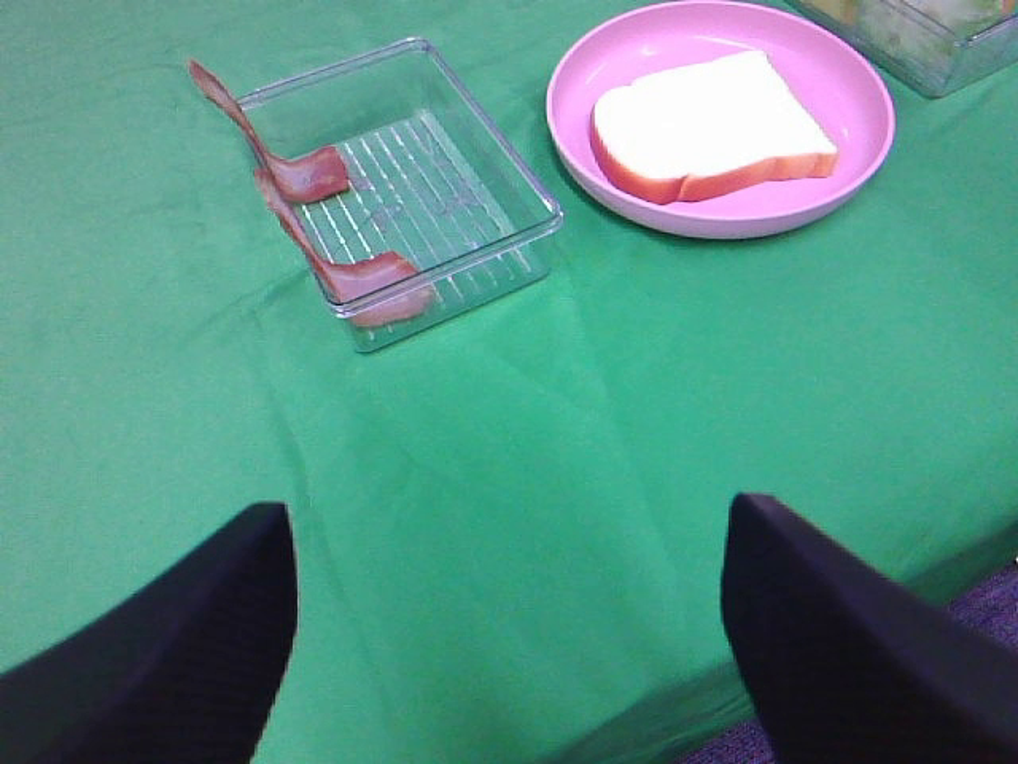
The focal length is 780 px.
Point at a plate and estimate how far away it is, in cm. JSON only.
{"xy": [832, 80], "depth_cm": 51.8}
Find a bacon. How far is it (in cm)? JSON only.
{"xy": [315, 175], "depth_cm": 50.5}
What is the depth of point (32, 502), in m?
0.39
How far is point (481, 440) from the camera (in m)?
0.40
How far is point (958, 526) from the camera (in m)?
0.37
